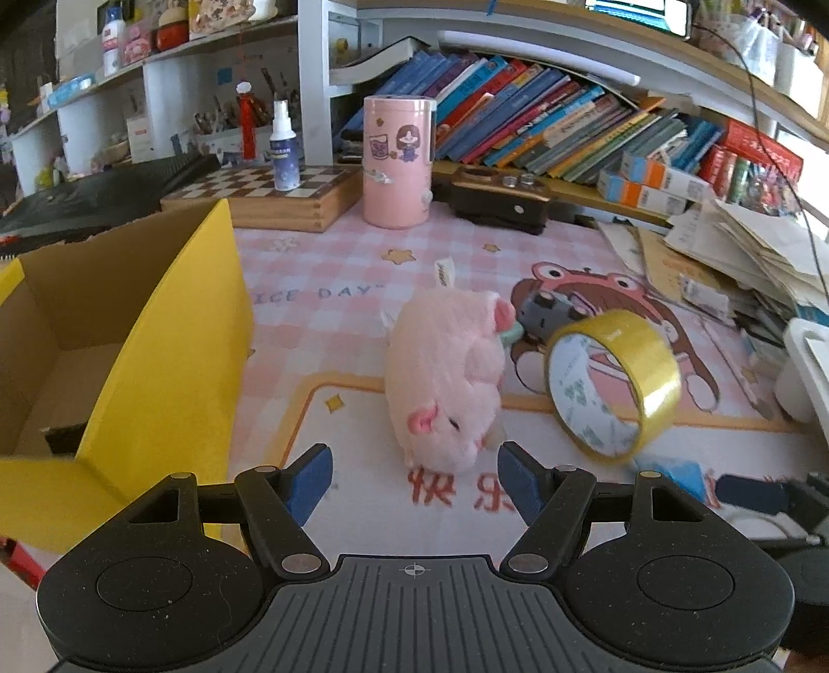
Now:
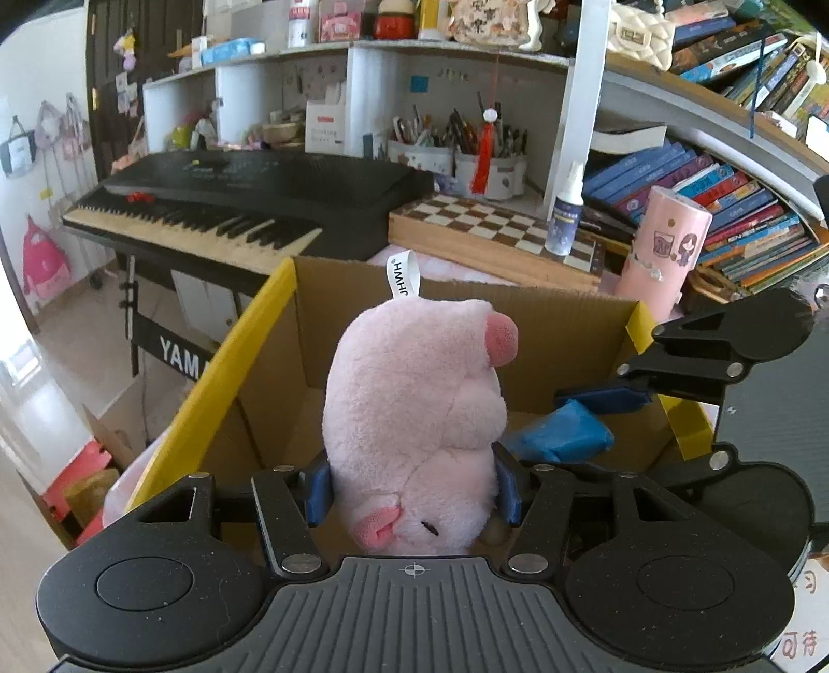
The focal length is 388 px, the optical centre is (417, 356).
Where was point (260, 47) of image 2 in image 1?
[88, 82]
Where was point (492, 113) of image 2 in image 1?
[245, 85]
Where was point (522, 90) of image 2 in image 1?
hidden
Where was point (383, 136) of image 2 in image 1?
[190, 132]
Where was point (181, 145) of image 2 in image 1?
[46, 184]
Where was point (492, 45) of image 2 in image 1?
[232, 26]
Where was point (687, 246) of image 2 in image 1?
[406, 139]
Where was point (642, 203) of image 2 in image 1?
hidden
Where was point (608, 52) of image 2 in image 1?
out of view
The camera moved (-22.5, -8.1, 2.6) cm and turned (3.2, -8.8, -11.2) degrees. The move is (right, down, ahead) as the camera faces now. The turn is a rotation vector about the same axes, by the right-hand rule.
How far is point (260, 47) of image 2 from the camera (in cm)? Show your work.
Match in image 1: (88, 82)
Lens distortion: too large to triangulate
Depth ≈ 60.2 cm
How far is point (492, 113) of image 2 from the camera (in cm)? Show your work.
Match in image 1: (245, 85)
Lens distortion: too large to triangulate
Depth ≈ 48.5 cm
